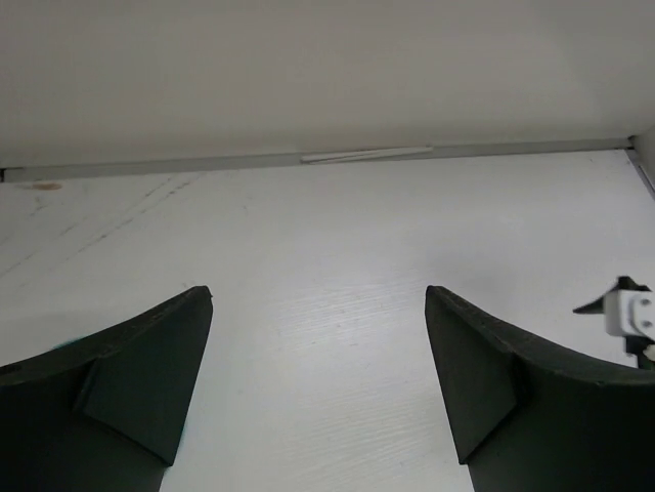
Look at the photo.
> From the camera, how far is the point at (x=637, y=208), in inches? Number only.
30.4
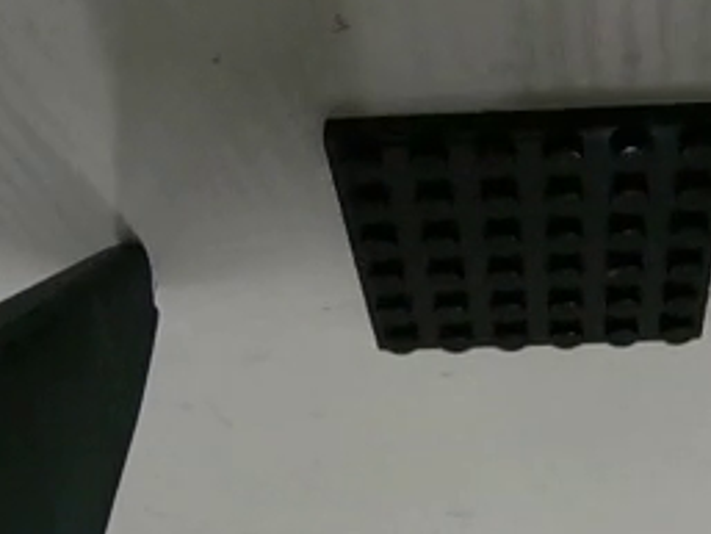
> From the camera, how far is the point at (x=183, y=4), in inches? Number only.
4.6
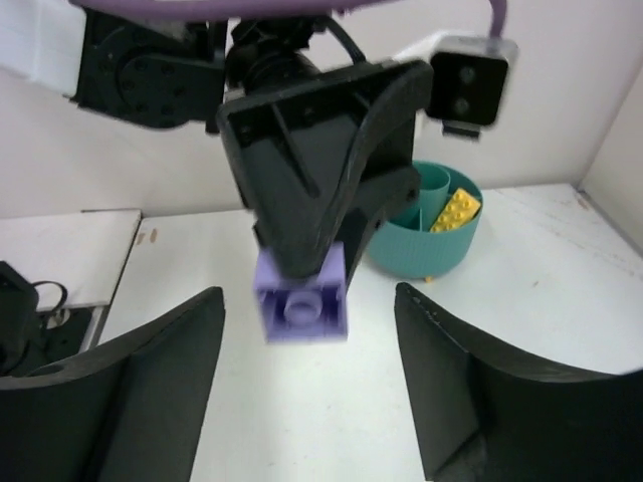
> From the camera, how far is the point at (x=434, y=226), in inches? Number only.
18.8
